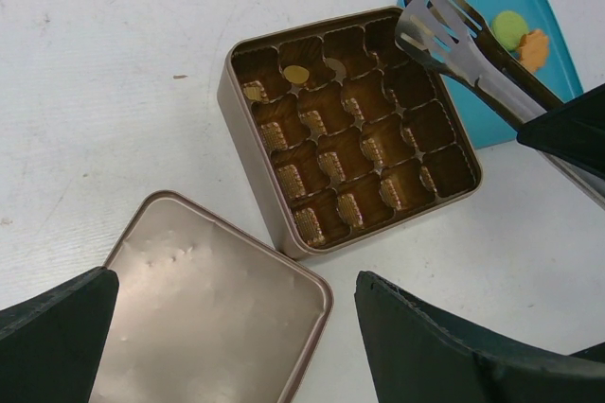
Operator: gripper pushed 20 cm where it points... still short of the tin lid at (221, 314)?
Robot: no
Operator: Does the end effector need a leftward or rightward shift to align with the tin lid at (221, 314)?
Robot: left
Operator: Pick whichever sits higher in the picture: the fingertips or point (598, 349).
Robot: the fingertips
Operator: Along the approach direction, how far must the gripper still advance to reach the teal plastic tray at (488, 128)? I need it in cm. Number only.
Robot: 27.8
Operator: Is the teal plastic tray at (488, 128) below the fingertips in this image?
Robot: no
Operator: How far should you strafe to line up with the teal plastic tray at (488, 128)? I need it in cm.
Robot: right: 25.6
